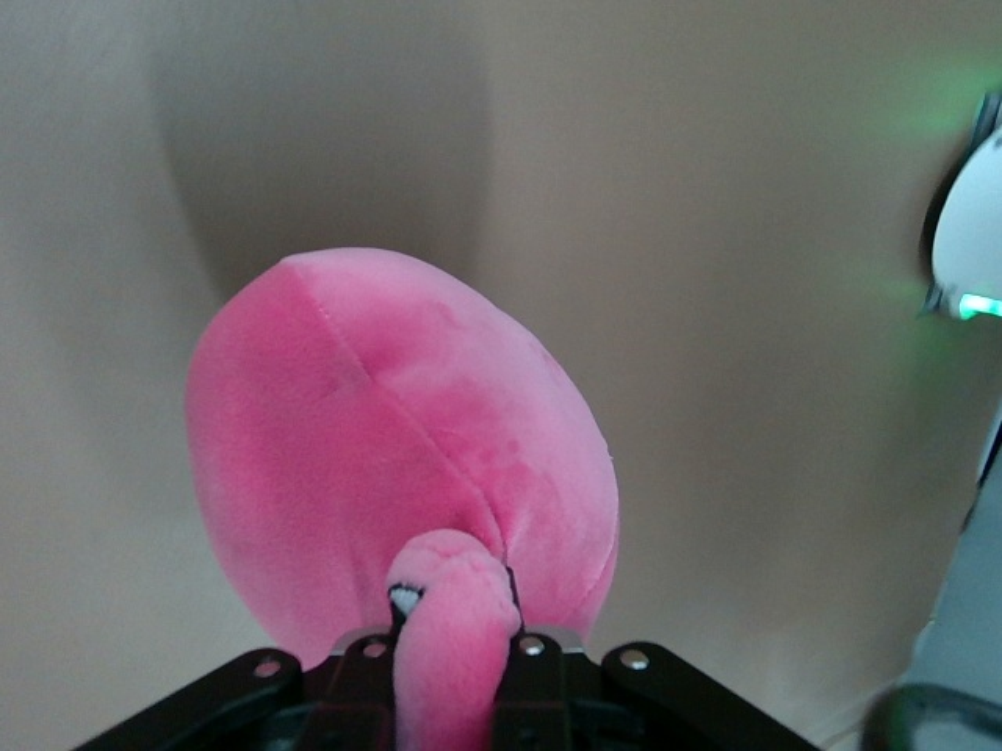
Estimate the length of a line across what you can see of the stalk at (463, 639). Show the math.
Real span ~ 2.2 cm
Opposite edges: (396, 644), (514, 636)
Span in the image = sqrt((514 - 396)**2 + (644 - 636)**2) = 118 px
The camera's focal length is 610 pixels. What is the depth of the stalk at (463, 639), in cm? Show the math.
Depth = focal length * real span / span in the image = 610 * 2.2 / 118 = 11.4 cm
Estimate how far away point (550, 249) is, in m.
0.373
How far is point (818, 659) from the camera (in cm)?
77.5
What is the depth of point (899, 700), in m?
0.939
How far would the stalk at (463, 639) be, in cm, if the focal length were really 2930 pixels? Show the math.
Depth = focal length * real span / span in the image = 2930 * 2.2 / 118 = 54.6 cm
